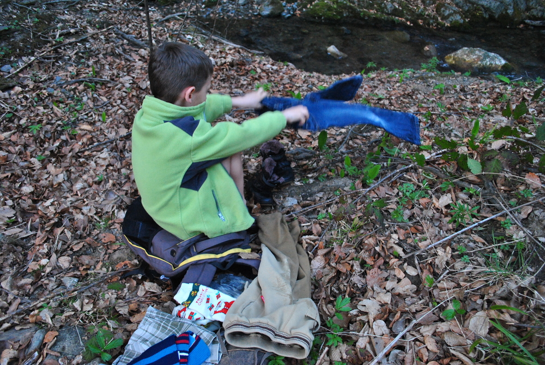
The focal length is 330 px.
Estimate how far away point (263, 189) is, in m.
3.297
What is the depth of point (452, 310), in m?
2.058
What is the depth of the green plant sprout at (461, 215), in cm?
262.5
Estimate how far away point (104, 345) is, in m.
2.209
